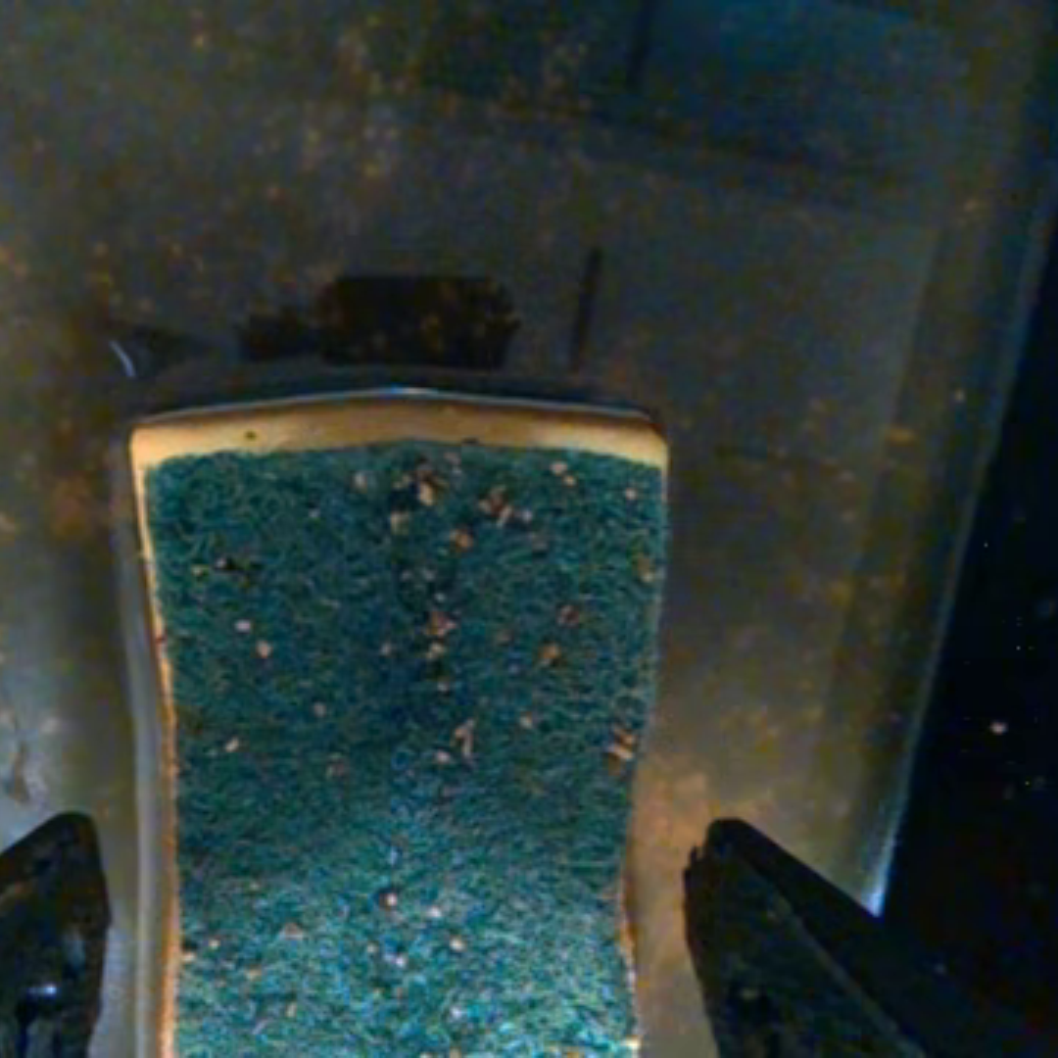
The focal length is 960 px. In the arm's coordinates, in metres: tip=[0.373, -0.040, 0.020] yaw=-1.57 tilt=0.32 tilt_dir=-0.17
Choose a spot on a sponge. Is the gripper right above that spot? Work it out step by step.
Sponge: at (407, 577)
Spot straight below the gripper: (389, 869)
Error right in the image ≈ 0.002 m
Error up in the image ≈ 0.031 m
Image right, in the arm's axes = (cos(yaw), sin(yaw)) = (cos(-1.57), sin(-1.57)) = (0.001, -1.000)
Image up, in the arm's axes = (-sin(yaw), cos(yaw)) = (1.000, 0.001)
Move = error right * image right + error up * image up = 0.002 * (0.001, -1.000) + 0.031 * (1.000, 0.001) = (0.031, -0.002) m
Goal = tip + move = (0.373, -0.040) + (0.031, -0.002) = (0.404, -0.042) m
Distance to move = sqrt(0.031^2 + (-0.002)^2) = 0.031 m
Lined up (within 0.02 m)? 0.031 >= 0.02, so no
